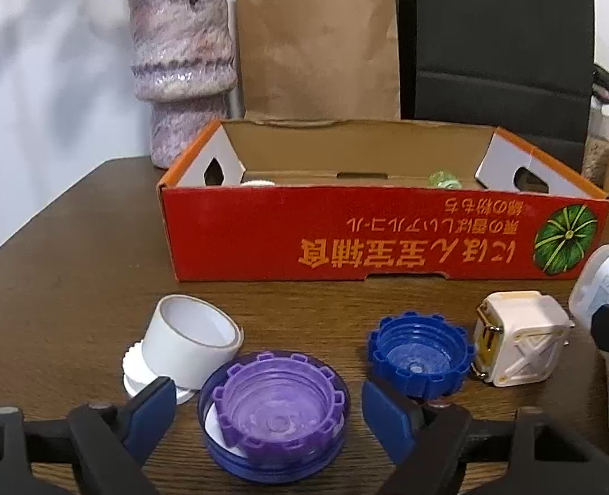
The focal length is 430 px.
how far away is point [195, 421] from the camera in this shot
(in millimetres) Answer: 184mm
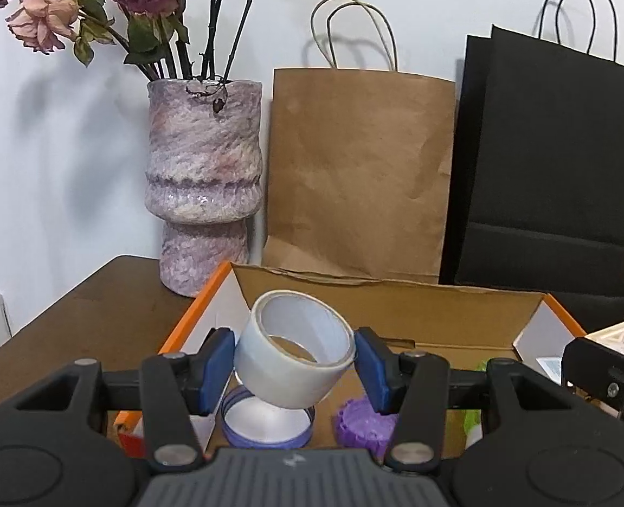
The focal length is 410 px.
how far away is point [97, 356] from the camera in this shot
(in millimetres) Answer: 322mm
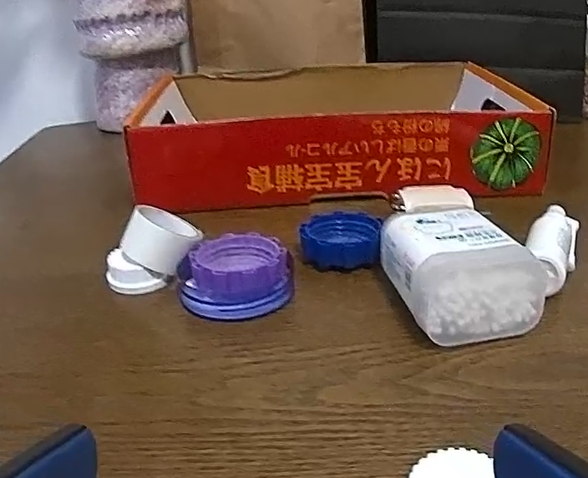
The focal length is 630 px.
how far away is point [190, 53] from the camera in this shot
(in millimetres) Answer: 761mm
